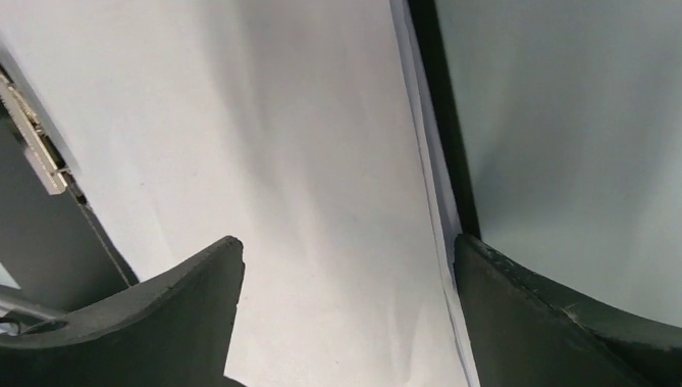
### whats closer to the camera the files at 260,122 or the table at 617,101
A: the table
B: the files
A

### What distance separates the point at 402,237 from the camera?
A: 334 mm
B: 38 mm
C: 162 mm
D: 79 mm
C

### From the camera's point of view, is the point at 220,144 more than 400 mm away?
A: Yes
B: No
B

### What distance separates the point at 164,34 from the camera?
A: 168 mm
B: 80 mm
A

### What depth would a depth sensor at the camera report for the point at 430,277?
A: 104 mm
B: 165 mm
B

### Taking depth into account, what's the distance between the files at 260,122 and the table at 617,101?
A: 62 mm
B: 116 mm
B

### Could you work out the distance between the point at 402,237 and the point at 397,148?
A: 19 mm
B: 36 mm
B

